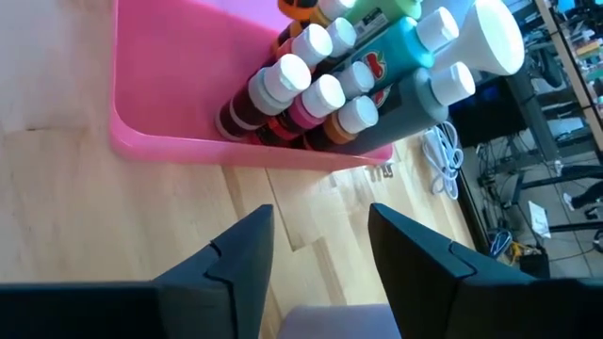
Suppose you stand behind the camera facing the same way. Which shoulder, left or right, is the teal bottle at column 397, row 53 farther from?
Left.
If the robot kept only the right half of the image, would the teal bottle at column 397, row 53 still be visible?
Yes.
